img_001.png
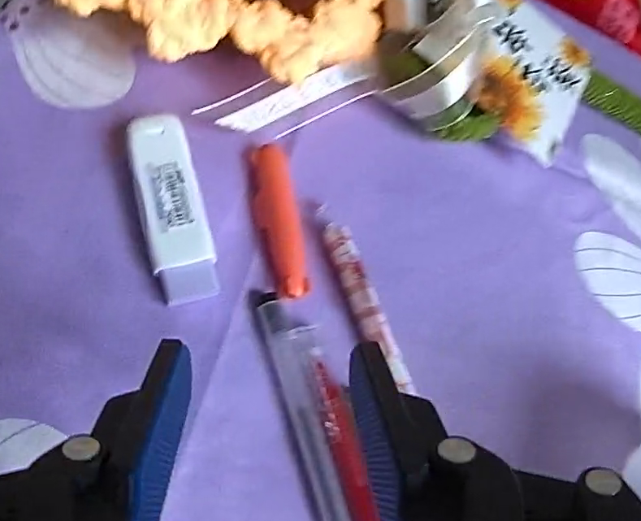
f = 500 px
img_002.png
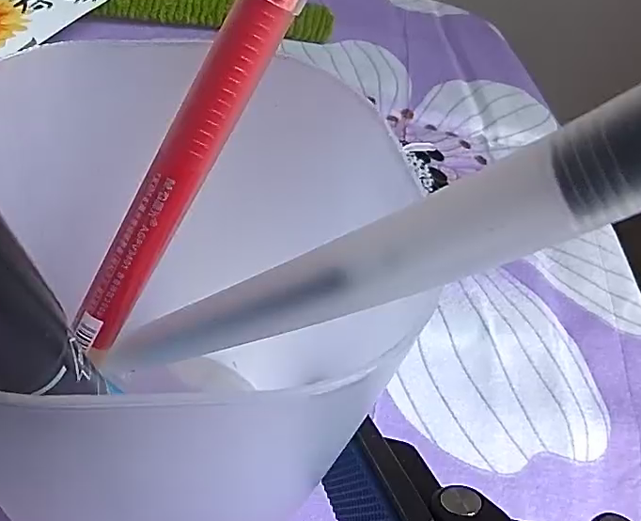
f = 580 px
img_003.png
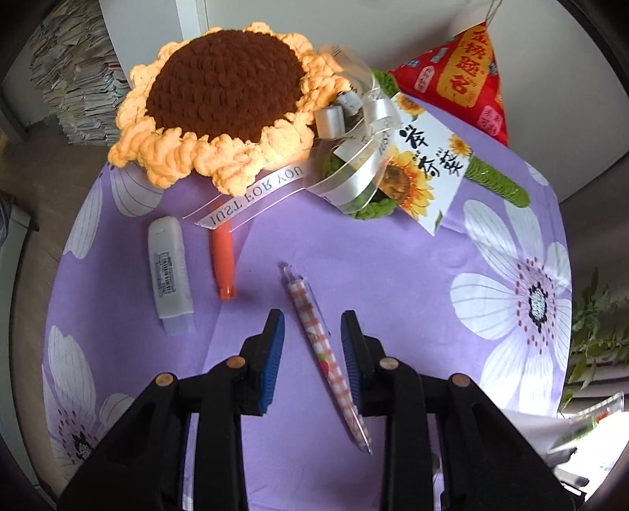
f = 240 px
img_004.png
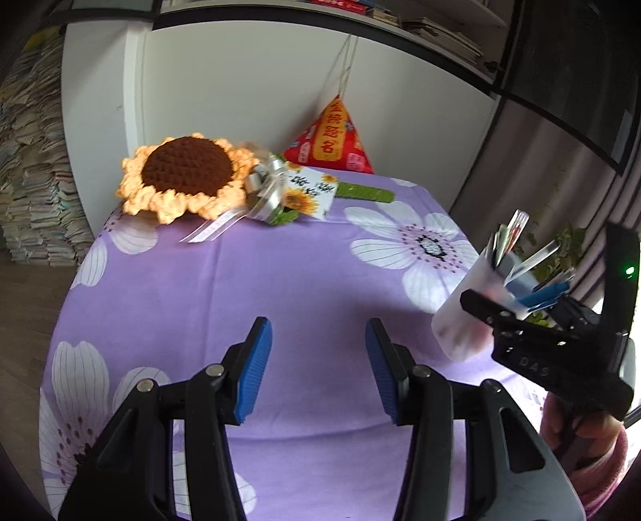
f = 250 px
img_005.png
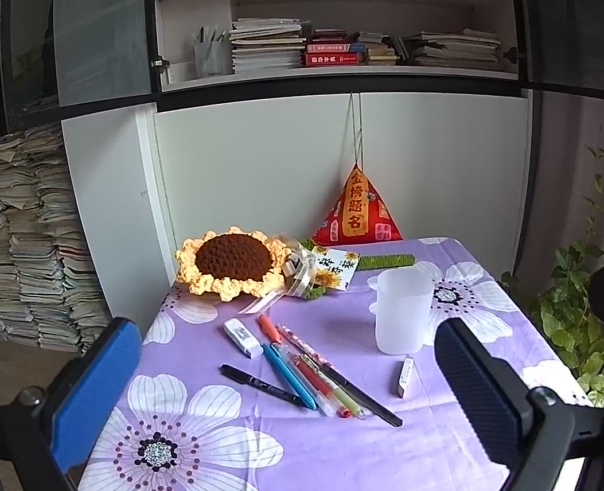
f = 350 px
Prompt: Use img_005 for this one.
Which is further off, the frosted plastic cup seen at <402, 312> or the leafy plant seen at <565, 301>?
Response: leafy plant

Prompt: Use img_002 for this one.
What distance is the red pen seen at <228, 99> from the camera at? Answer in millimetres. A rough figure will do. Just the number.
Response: 87

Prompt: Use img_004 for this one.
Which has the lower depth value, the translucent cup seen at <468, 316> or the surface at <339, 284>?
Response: translucent cup seen at <468, 316>

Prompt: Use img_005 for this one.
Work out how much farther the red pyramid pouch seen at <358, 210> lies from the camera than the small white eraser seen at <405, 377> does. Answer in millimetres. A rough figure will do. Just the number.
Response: 394

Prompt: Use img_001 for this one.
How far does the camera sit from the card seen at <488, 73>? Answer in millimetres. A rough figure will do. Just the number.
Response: 228

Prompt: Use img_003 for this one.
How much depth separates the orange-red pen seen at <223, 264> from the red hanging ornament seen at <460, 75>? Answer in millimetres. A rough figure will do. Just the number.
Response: 74

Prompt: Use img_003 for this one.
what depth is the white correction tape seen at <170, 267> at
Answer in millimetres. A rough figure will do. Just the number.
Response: 128

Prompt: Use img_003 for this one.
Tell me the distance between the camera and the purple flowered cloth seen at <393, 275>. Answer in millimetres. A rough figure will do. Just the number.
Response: 159

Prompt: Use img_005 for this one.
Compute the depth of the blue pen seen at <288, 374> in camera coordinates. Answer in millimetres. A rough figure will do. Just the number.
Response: 399

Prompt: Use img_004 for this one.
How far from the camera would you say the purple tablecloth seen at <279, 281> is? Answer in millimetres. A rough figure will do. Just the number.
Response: 240

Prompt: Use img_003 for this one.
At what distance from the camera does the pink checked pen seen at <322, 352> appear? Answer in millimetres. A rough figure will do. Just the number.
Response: 133

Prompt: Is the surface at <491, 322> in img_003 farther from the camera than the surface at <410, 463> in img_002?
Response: yes

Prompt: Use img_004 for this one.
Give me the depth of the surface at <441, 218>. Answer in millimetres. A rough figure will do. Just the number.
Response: 407

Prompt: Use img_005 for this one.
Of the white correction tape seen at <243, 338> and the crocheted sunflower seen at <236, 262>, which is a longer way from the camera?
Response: crocheted sunflower

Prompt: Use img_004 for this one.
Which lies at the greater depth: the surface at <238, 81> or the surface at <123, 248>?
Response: surface at <238, 81>

